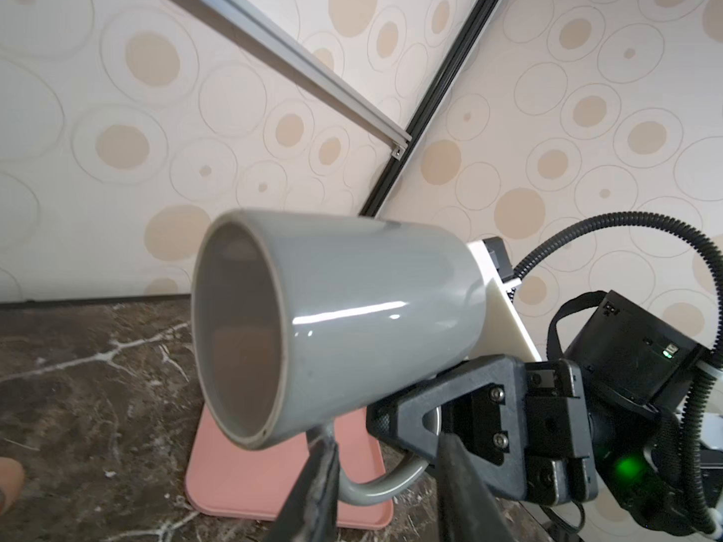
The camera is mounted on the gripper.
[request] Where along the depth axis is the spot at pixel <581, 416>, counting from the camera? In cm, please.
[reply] 17.0 centimetres.
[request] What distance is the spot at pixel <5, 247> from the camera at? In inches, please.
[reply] 17.3 inches.
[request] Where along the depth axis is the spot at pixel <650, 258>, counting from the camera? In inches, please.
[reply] 22.5 inches.
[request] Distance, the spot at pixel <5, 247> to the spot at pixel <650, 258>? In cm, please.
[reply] 96.8 centimetres.
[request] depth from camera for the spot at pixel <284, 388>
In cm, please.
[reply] 9.9 centimetres.
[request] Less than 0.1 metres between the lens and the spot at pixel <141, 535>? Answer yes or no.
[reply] No.
